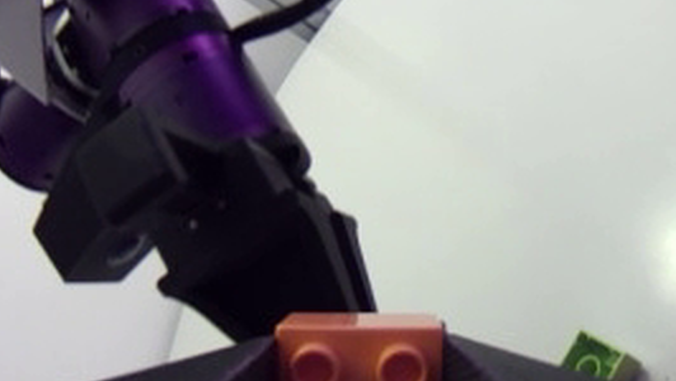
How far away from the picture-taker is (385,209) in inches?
19.75

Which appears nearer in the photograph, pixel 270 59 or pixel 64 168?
pixel 64 168

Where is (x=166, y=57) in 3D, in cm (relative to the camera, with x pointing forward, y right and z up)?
(18.5, -5.8, 4.5)

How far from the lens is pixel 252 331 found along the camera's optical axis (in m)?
0.161

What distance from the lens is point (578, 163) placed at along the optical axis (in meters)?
0.337

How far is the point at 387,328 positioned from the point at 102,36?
16.1cm

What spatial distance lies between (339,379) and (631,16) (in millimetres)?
357

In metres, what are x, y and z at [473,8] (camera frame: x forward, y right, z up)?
(0.546, 0.135, 0.181)

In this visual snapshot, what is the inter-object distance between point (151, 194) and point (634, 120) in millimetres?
294

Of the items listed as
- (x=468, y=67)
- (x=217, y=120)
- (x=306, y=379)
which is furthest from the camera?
(x=468, y=67)

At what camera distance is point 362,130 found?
24.29 inches

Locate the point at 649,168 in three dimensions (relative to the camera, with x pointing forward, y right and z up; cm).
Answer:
(28.8, 17.3, 1.2)

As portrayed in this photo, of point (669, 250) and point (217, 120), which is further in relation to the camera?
point (669, 250)

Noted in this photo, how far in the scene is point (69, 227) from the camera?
19.1 centimetres

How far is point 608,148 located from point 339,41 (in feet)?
1.889

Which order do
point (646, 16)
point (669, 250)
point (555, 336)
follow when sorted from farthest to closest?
point (646, 16) → point (555, 336) → point (669, 250)

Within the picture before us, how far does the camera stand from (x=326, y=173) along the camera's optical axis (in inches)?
25.27

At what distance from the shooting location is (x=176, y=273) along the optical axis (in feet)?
0.508

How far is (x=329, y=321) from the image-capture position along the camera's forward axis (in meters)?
0.111

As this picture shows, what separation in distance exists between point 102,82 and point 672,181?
0.906 feet

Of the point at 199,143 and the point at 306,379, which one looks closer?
the point at 306,379

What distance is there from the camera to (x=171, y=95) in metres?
0.181

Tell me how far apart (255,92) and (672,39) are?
273mm
